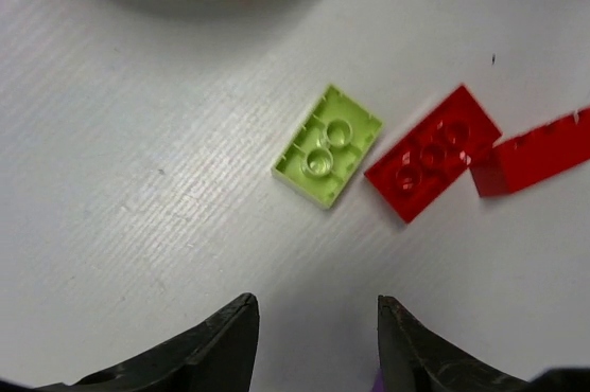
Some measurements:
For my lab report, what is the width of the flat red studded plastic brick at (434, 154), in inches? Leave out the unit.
1.2

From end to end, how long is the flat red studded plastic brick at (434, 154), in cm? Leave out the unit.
6.4

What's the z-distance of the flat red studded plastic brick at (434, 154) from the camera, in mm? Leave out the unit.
198

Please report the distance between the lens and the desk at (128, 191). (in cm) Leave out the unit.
19.9

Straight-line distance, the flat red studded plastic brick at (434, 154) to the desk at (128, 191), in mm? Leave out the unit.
147

